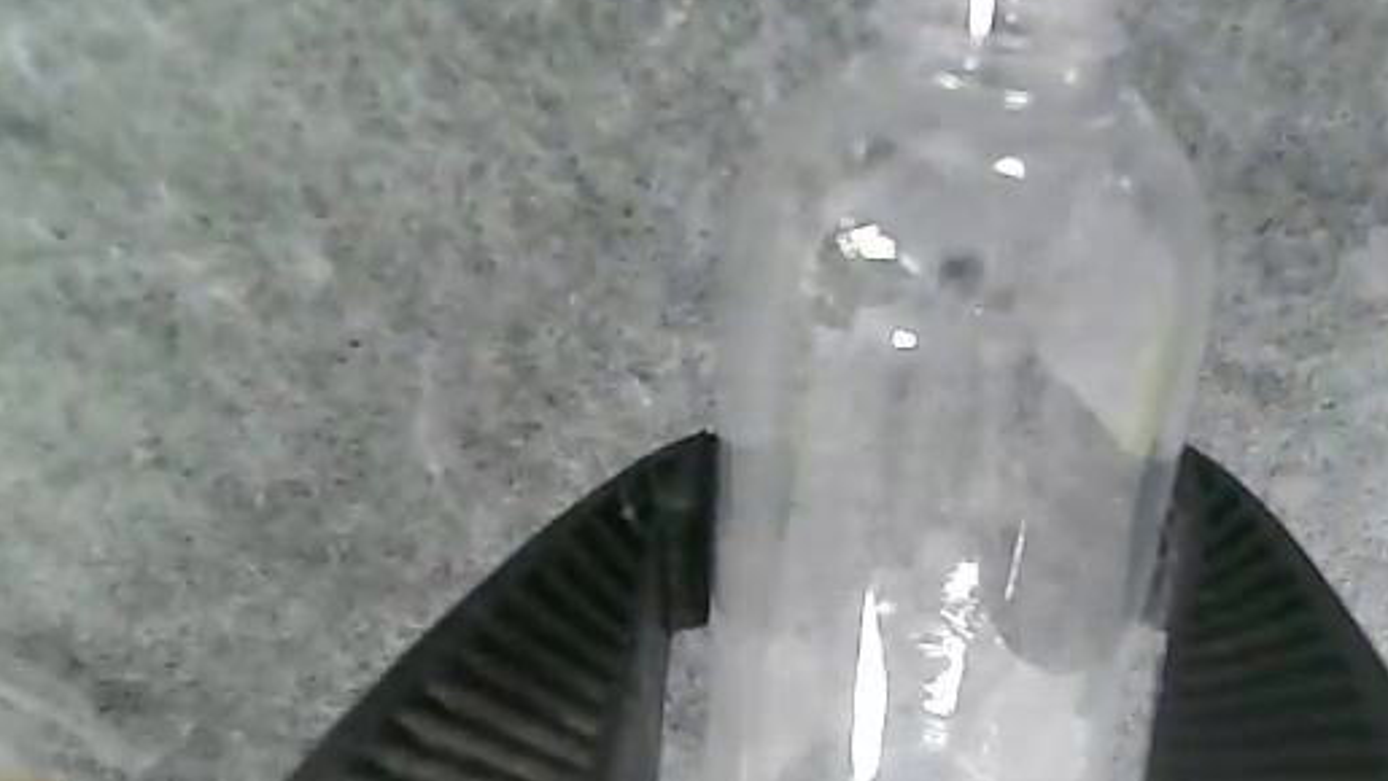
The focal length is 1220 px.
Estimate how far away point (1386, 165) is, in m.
0.15
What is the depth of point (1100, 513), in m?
0.15
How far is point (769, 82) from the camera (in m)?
0.14
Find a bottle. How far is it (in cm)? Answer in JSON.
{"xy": [971, 270], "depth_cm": 13.4}
